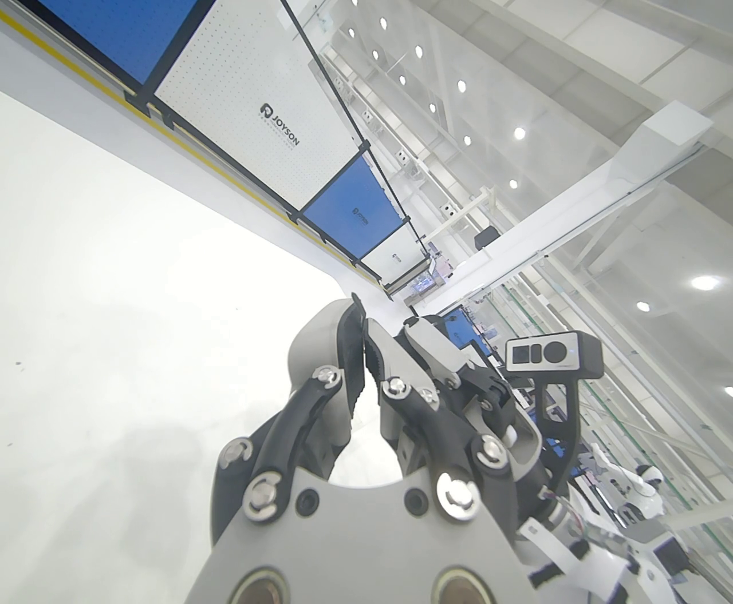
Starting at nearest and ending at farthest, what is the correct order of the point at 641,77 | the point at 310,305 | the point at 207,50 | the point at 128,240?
the point at 128,240, the point at 310,305, the point at 207,50, the point at 641,77

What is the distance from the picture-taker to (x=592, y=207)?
248.7 cm

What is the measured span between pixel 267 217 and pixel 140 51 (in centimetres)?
117.9

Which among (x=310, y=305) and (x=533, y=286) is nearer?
(x=310, y=305)

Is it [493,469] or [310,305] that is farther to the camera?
[310,305]

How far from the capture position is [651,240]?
2.86m

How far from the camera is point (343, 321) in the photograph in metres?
0.12

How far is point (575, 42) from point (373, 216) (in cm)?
253.2

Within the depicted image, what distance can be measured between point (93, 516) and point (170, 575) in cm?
6.1

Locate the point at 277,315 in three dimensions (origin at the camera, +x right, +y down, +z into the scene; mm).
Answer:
(-136, -6, 435)

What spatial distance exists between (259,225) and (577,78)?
360.4 cm

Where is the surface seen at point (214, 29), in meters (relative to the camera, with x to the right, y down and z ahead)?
(-0.826, -1.653, 1.419)

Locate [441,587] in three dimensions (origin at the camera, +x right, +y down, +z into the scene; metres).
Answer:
(0.016, 0.052, 0.049)

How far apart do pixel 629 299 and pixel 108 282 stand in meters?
5.25

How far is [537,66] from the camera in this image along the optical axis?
9.538 ft

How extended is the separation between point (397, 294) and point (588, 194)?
2.75m

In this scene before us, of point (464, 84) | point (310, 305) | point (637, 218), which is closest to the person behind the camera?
point (310, 305)

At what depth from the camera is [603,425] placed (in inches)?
174.43

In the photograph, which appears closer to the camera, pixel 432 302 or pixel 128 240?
pixel 128 240

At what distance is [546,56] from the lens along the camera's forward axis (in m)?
2.76

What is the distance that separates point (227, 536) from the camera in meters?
0.06

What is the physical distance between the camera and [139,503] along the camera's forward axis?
168mm

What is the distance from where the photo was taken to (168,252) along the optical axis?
0.31m
